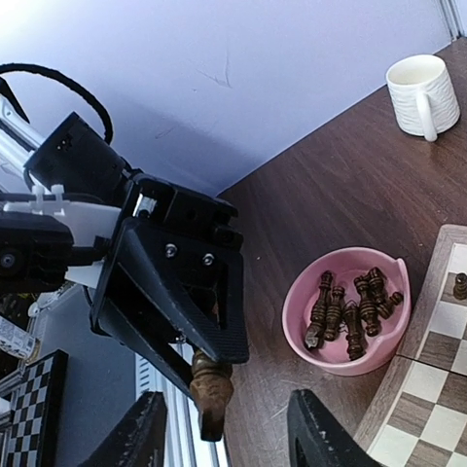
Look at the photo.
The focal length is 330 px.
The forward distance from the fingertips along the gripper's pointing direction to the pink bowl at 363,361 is 11.5 centimetres.
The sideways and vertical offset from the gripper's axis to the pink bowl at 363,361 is 11.4 centimetres to the right and 10.7 centimetres down.
